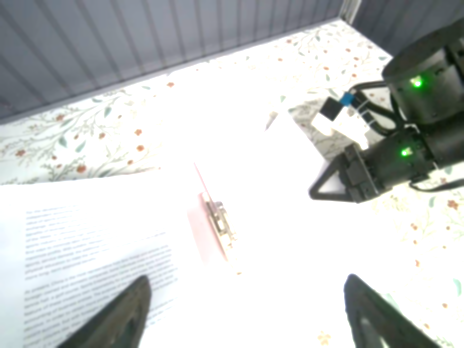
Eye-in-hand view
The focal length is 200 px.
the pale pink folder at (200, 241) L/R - Left.
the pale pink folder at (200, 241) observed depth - 0.30 m.
